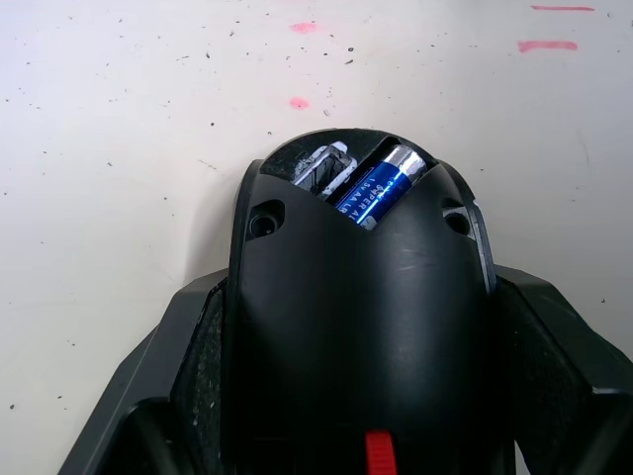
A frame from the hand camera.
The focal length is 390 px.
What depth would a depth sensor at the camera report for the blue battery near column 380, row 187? 4 inches.
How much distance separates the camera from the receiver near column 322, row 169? 4 inches.
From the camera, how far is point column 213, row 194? 5 inches.
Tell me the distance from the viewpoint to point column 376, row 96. 5 inches.
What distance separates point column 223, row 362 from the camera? 3 inches.
